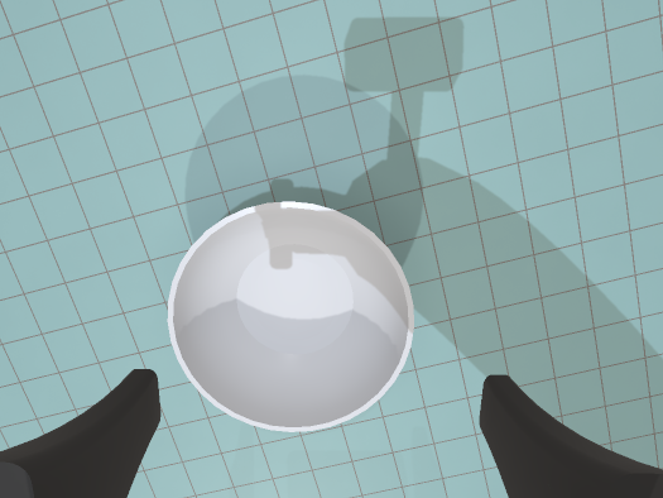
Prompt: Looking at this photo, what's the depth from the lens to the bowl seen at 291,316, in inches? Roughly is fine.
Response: 12 inches

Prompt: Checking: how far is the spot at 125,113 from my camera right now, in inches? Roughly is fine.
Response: 11 inches

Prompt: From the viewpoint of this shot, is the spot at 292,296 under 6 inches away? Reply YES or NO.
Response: NO

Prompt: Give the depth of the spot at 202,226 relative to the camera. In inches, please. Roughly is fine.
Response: 11 inches

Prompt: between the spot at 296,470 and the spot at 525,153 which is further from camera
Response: the spot at 296,470

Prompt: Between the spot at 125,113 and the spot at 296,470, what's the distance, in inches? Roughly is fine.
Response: 10 inches

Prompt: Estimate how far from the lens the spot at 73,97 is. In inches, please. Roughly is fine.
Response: 11 inches

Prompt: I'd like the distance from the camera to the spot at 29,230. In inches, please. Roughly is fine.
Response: 11 inches

